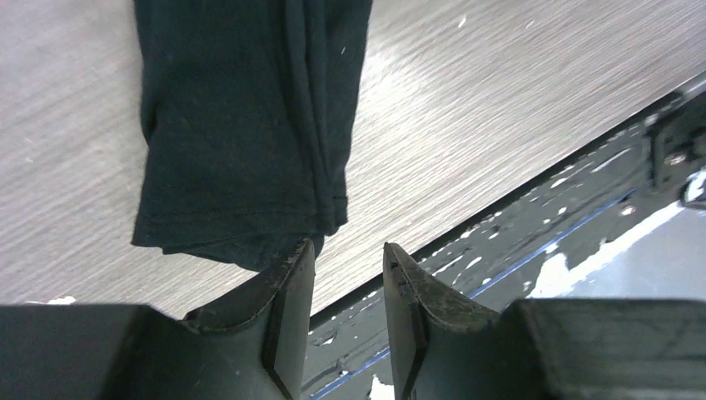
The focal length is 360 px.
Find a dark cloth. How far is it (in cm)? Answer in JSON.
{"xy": [253, 62], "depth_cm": 17.7}
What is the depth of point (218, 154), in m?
0.186
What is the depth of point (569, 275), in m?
0.332
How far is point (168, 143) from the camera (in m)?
0.175
